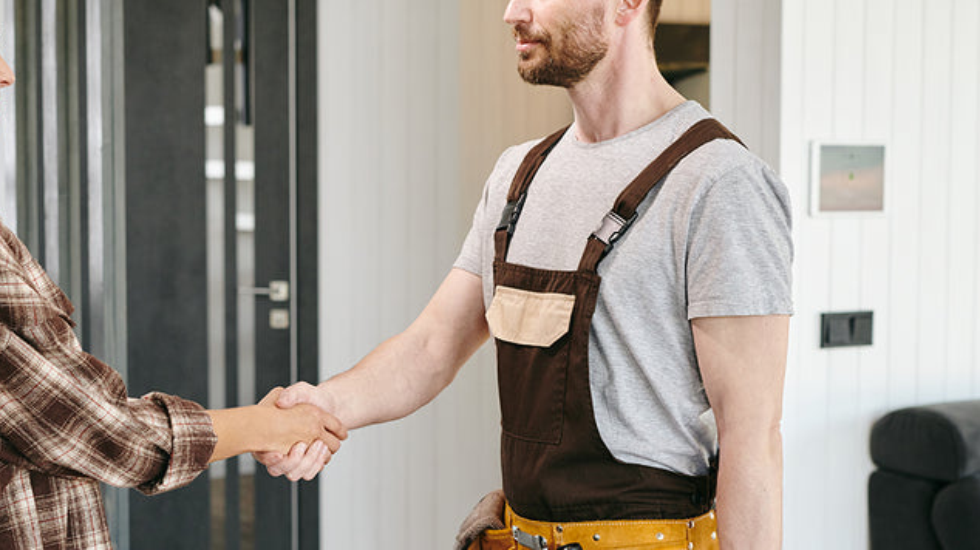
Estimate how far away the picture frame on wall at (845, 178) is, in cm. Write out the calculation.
Opposite edges: (813, 178), (885, 178)
Real size ≈ 16.4 cm
Size in pixels = 885 - 813 = 72 px
Focal length ≈ 1210 px
Depth = focal length · real size / size in pixels = 1210 · 16.4 / 72 = 275.6 cm
